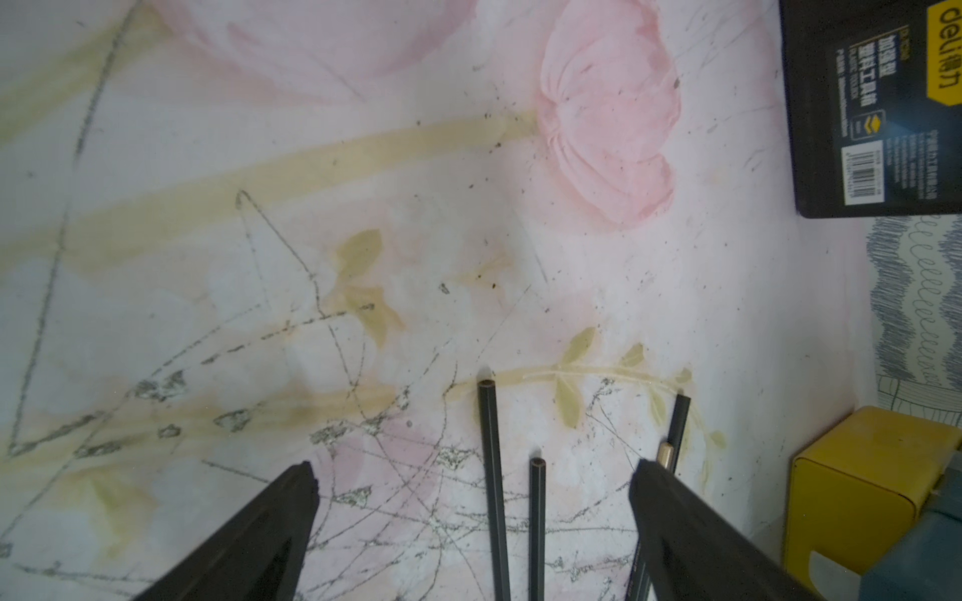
Along the gripper's pointing direction, the black pencil at column 486, row 386 lies ahead of the fingertips by five centimetres.
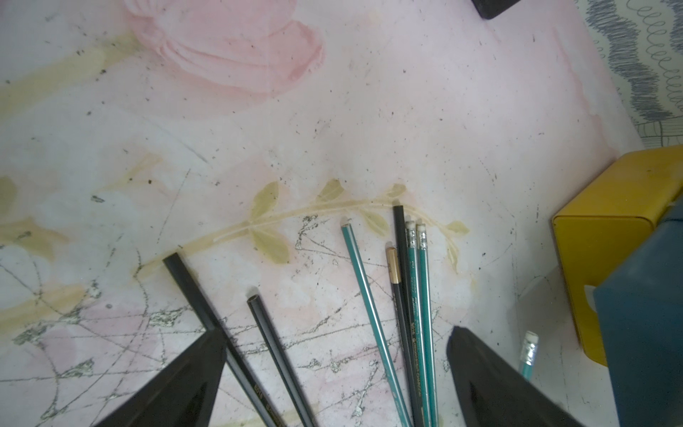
Along the gripper's pointing direction, the yellow lowest drawer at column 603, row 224 lies ahead of the fingertips by fourteen centimetres.
